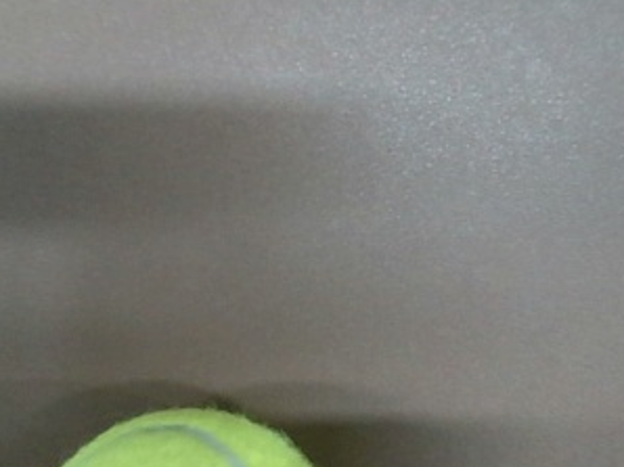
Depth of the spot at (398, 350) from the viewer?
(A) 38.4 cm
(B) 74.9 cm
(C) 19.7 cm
(C)
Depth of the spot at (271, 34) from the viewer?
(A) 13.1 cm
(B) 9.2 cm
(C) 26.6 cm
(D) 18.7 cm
(D)
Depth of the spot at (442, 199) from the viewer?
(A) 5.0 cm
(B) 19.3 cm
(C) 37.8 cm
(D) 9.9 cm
(B)
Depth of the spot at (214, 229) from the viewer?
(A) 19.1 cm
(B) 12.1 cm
(A)
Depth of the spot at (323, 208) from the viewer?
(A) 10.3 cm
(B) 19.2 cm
(B)
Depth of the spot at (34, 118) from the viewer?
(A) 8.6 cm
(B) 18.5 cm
(B)
